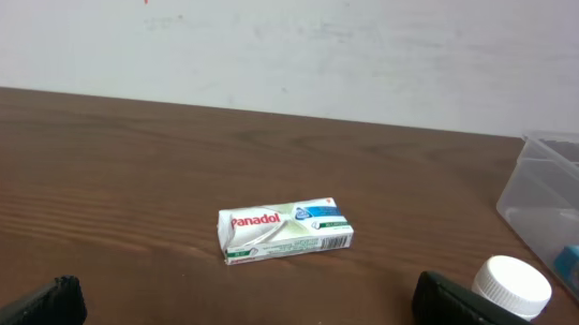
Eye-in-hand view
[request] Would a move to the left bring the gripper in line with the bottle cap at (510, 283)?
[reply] No
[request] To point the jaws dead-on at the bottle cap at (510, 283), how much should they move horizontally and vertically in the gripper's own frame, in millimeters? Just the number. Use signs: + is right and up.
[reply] (138, -58)
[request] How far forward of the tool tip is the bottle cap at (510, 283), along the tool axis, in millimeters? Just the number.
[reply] 61
